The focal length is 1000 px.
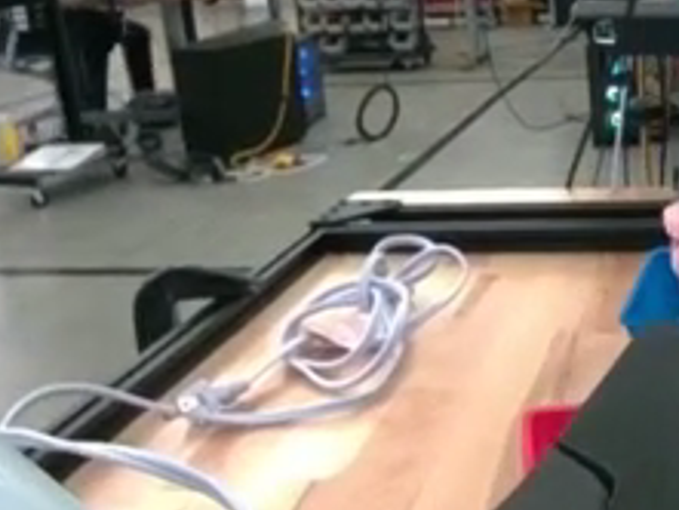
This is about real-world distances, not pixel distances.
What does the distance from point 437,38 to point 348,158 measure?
1279mm

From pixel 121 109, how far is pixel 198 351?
162.60 inches

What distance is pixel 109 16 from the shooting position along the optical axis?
4403mm

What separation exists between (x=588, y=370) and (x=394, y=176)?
11.688 feet

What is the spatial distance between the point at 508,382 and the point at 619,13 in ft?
2.22

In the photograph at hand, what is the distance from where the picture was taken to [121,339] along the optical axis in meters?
2.96

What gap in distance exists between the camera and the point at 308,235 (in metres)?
0.82

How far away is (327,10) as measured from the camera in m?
5.29

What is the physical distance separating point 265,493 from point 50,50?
409.0 cm

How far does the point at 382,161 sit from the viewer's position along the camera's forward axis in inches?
170.70

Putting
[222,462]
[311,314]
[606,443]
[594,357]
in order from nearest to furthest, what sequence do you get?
[606,443], [222,462], [594,357], [311,314]

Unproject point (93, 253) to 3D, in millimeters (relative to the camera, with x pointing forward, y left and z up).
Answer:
(3689, 792, 12)

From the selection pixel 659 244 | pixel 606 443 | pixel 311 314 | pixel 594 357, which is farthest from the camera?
pixel 659 244

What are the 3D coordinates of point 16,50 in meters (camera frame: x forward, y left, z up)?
(4.495, 1.275, 0.847)

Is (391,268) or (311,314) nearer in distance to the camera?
(311,314)

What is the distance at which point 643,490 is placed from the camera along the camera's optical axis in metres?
0.07

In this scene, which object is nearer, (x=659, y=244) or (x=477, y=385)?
(x=477, y=385)

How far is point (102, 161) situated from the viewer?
4.54 meters

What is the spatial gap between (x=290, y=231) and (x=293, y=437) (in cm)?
308.0

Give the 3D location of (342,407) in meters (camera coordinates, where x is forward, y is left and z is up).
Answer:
(0.572, -0.005, -0.083)

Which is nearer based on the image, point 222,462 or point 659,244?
point 222,462

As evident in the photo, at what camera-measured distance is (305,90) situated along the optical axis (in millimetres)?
4620

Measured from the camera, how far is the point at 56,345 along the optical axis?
117.45 inches
